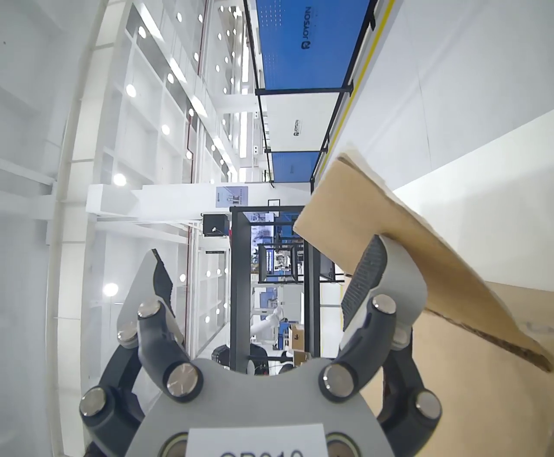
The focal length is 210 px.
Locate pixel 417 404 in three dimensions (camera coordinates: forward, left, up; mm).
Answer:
(62, -47, -56)

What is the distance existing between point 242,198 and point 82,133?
101.52 inches

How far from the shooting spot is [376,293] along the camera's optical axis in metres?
0.08

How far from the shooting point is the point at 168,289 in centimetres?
10.1

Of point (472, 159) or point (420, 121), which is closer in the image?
point (472, 159)

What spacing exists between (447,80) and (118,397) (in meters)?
1.63

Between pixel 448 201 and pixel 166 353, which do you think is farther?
pixel 448 201

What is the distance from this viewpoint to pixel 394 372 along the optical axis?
7.5cm

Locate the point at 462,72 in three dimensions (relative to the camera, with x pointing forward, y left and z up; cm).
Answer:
(91.6, -95.6, 76.8)

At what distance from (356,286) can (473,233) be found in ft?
1.01

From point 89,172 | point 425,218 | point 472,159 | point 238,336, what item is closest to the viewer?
point 472,159

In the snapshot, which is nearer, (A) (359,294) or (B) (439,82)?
(A) (359,294)

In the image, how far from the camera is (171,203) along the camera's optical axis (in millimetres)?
3703

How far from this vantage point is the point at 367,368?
0.200 feet

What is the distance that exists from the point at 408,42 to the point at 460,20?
21.27 inches

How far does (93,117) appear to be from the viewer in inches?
118.03

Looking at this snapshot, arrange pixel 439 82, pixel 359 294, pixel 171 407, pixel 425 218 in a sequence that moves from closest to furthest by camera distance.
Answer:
pixel 171 407 → pixel 359 294 → pixel 425 218 → pixel 439 82

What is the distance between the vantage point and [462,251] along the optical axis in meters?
0.30

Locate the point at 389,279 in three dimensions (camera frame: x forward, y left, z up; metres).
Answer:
(0.077, -0.045, -0.019)

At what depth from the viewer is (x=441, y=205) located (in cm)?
33.5

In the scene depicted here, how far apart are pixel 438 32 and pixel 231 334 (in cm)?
189.9

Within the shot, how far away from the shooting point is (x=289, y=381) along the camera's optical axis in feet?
0.20

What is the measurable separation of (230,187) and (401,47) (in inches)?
115.16
